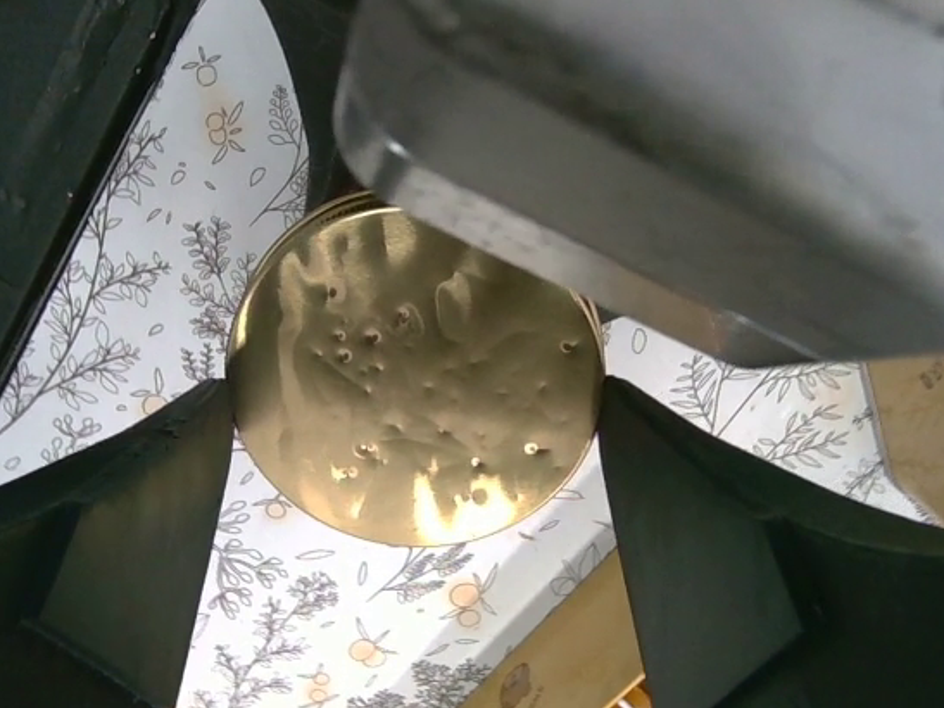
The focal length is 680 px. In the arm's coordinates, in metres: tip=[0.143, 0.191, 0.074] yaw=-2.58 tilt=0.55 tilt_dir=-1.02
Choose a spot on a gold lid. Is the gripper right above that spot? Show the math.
Gold lid: pixel (415, 379)
Going straight down, the gripper lands at: (418, 395)
Gap right in the picture ≈ 0.000 m
Gap up in the picture ≈ 0.006 m
Picture right, in the arm's axes = (cos(yaw), sin(yaw)) = (cos(-2.58), sin(-2.58)) = (-0.846, -0.533)
Picture up, in the arm's axes = (-sin(yaw), cos(yaw)) = (0.533, -0.846)
Move = gap right · picture right + gap up · picture up = 0.000 · (-0.846, -0.533) + 0.006 · (0.533, -0.846) = (0.003, -0.005) m
Target = tip + move = (0.143, 0.191) + (0.003, -0.005) = (0.146, 0.186) m
Length of the move = √(0.003² + (-0.005)²) = 0.006 m
Lined up (within 0.02 m)? 0.006 < 0.02, so yes
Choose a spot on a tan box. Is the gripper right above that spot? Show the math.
Tan box: pixel (575, 663)
Going straight down, the gripper lands at: (418, 395)
Gap right in the picture ≈ 0.051 m
Gap up in the picture ≈ -0.117 m
Picture right, in the arm's axes = (cos(yaw), sin(yaw)) = (cos(-2.58), sin(-2.58)) = (-0.846, -0.533)
Picture up, in the arm's axes = (-sin(yaw), cos(yaw)) = (0.533, -0.846)
Move = gap right · picture right + gap up · picture up = 0.051 · (-0.846, -0.533) + (-0.117) · (0.533, -0.846) = (-0.106, 0.072) m
Target = tip + move = (0.143, 0.191) + (-0.106, 0.072) = (0.037, 0.263) m
Length of the move = √((-0.106)² + 0.072²) = 0.128 m
Lined up (within 0.02 m)? 0.128 ≥ 0.02, so no
